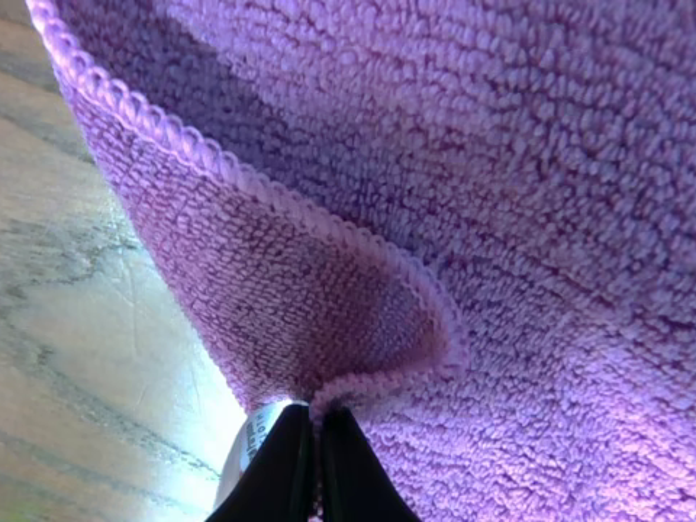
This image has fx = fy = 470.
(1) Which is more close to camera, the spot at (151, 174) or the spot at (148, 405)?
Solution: spot at (151, 174)
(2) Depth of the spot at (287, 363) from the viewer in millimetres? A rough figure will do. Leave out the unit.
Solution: 93
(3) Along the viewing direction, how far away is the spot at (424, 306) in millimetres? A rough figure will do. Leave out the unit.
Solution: 87
